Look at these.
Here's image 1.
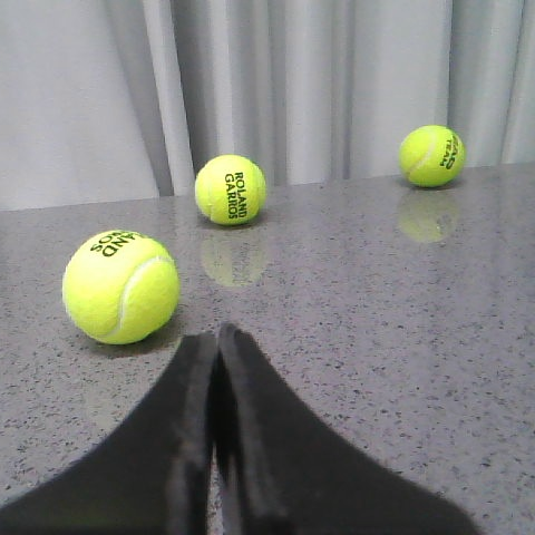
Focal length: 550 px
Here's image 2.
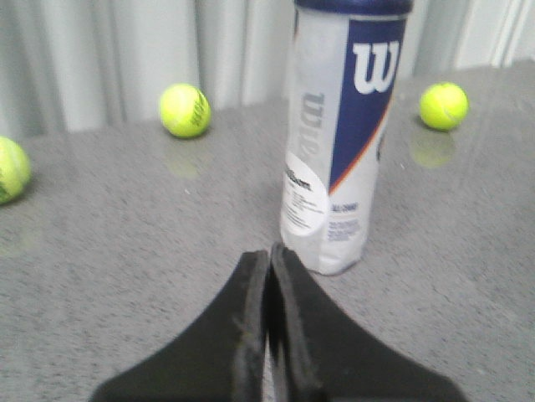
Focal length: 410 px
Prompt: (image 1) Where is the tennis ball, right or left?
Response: left

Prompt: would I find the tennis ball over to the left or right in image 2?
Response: left

